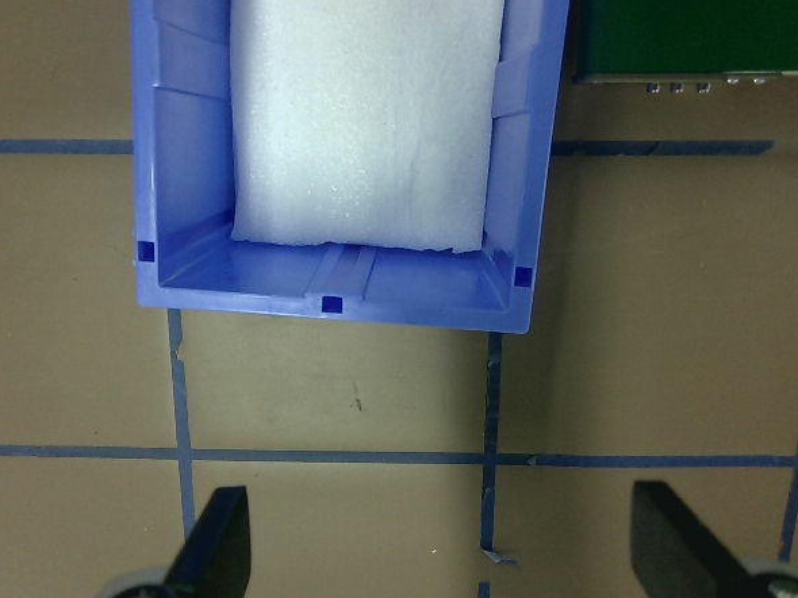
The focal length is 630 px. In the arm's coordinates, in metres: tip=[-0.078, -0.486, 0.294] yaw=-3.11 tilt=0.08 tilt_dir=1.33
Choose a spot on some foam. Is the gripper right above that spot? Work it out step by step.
Foam: at (365, 49)
Spot straight below the gripper: (419, 330)
Offset right in the image ≈ -0.029 m
Offset up in the image ≈ 0.151 m
Image right, in the arm's axes = (cos(yaw), sin(yaw)) = (cos(-3.11), sin(-3.11)) = (-1.000, -0.032)
Image up, in the arm's axes = (-sin(yaw), cos(yaw)) = (0.032, -1.000)
Move = offset right × image right + offset up × image up = -0.029 × (-1.000, -0.032) + 0.151 × (0.032, -1.000) = (0.034, -0.150) m
Target = tip + move = (-0.078, -0.486) + (0.034, -0.150) = (-0.044, -0.636) m
Distance to move = √(0.034² + (-0.150)²) = 0.154 m
Lined up (within 0.02 m)? 0.154 ≥ 0.02, so no
